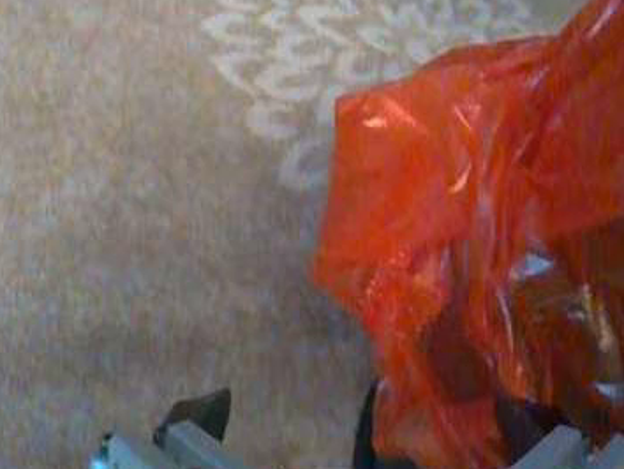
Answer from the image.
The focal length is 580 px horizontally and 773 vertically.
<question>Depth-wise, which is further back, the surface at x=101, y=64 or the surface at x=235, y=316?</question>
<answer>The surface at x=101, y=64</answer>
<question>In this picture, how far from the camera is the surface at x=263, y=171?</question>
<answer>About 45.6 centimeters</answer>
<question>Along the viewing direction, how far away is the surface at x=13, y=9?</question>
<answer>About 45.2 centimeters</answer>
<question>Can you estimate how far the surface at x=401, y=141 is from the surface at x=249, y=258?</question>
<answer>About 20.8 centimeters</answer>
